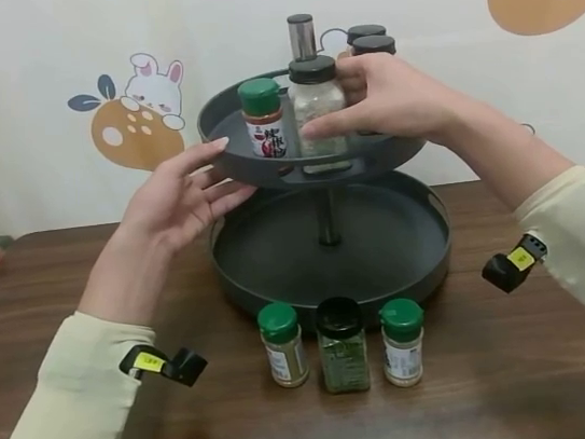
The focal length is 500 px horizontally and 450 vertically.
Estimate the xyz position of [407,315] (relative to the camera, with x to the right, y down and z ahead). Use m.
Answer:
(0.103, 0.094, 0.454)

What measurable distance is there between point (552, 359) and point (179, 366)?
14.17 inches

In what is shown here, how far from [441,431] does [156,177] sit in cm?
35.6

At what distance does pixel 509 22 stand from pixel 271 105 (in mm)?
381

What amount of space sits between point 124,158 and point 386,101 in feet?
1.47

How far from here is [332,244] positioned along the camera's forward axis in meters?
0.65

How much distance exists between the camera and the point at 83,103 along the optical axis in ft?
2.13

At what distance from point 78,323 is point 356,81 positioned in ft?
1.08

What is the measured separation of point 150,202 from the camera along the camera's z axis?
16.96 inches

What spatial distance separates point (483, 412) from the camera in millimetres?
474

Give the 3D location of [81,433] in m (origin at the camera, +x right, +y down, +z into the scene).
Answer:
(-0.150, 0.168, 0.377)

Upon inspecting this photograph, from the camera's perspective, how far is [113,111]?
66.4cm

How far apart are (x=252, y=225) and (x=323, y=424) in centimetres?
33.1

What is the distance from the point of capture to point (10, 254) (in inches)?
31.09

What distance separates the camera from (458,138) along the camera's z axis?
0.38 metres

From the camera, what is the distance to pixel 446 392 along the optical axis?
0.50 metres

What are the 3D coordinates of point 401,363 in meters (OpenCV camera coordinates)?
(0.102, 0.147, 0.476)

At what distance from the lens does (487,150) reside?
1.200 feet
